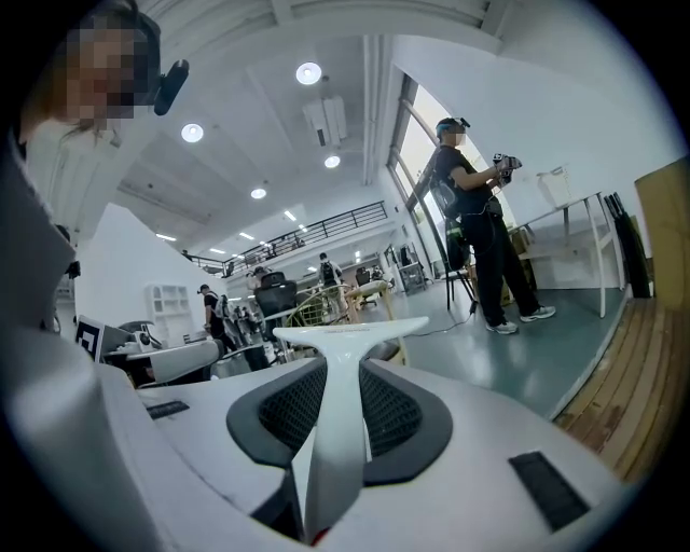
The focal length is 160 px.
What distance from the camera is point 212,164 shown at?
368.8 cm

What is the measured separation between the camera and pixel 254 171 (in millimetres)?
4720

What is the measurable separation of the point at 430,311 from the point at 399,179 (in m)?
4.698

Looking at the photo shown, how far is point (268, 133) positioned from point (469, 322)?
613.7 centimetres

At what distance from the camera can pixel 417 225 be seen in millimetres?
4881

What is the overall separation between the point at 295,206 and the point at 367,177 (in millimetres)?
3149

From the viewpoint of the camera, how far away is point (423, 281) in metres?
4.373

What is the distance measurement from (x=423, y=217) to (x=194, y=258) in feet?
27.537

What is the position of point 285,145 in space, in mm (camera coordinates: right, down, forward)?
(-1900, -4066, 4119)

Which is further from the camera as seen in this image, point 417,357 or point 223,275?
point 223,275

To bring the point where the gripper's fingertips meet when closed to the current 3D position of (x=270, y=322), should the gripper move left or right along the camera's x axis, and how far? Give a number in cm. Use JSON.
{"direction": "left", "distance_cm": 86.3}

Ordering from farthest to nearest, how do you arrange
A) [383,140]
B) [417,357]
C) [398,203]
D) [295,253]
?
[295,253] → [398,203] → [383,140] → [417,357]

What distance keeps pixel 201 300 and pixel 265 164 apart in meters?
4.723

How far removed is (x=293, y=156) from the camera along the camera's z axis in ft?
15.279

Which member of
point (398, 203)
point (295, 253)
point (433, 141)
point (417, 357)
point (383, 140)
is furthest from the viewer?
point (295, 253)

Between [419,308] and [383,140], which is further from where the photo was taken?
[383,140]

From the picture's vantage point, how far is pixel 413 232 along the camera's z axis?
4954 mm

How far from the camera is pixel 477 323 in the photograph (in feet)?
4.268

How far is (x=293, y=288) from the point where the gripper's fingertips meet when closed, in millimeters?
1961

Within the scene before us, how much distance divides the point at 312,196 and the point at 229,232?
4.307 metres

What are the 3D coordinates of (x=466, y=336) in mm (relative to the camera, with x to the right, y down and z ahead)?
(1079, 561, 1201)

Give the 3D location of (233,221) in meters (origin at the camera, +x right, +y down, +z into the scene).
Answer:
(-5.096, -2.397, 6.310)

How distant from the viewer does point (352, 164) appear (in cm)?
557.9

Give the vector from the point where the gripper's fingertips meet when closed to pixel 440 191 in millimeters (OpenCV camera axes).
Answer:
(739, -695, 963)

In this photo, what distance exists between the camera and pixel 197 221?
5.648m

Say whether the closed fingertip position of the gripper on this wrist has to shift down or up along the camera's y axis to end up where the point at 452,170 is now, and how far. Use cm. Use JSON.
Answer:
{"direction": "up", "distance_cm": 81.2}

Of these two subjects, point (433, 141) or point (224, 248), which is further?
point (224, 248)
